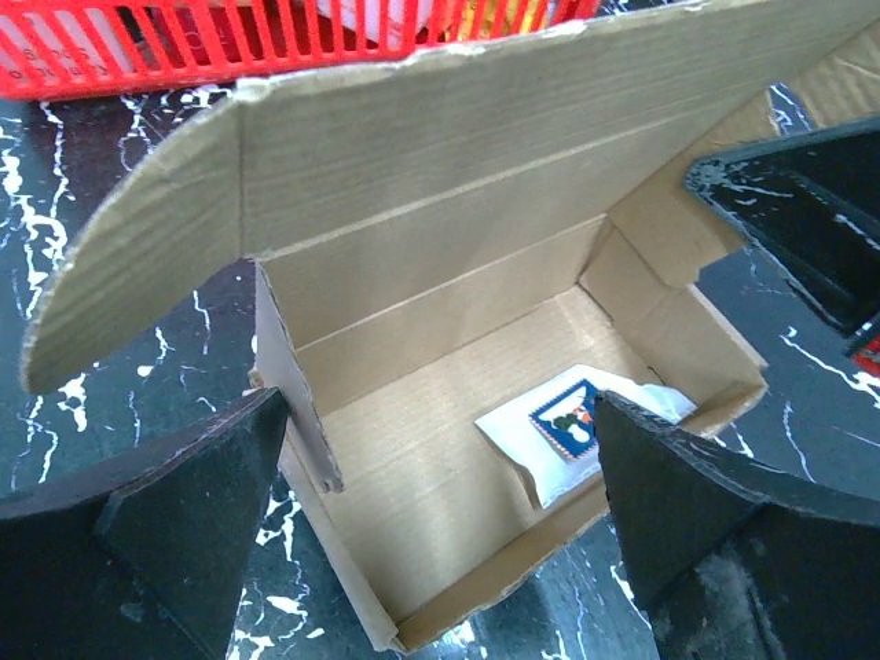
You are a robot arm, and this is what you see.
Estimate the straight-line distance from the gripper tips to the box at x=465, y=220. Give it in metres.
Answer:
around 0.05 m
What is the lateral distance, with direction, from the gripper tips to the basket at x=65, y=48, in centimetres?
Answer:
21 cm to the left
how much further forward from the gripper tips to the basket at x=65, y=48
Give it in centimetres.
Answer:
around 22 cm
